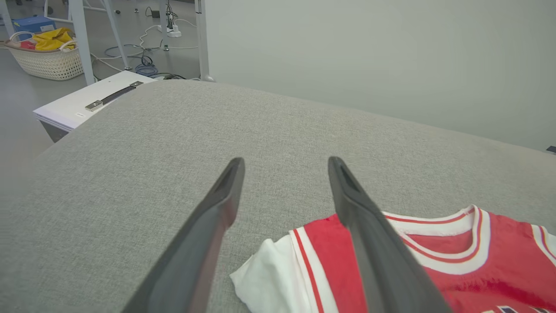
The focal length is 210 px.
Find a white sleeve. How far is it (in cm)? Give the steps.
Position in the image: (267, 279)
Opposite edges: (235, 290), (301, 271)
Apparent size = √((301 − 235)² + (290 − 271)²) = 69 px
True size ≈ 5.5 cm
Distance from the camera = focal length × true size ÷ apparent size = 210 × 5.5 ÷ 69 = 16.7 cm
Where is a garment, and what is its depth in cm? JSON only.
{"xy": [485, 253], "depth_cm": 20.7}
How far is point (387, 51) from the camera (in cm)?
54.7
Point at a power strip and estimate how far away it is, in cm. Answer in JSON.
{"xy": [174, 33], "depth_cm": 161.5}
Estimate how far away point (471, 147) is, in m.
0.383
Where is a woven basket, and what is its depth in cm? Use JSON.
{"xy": [54, 64], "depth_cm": 89.6}
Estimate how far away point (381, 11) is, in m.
0.492
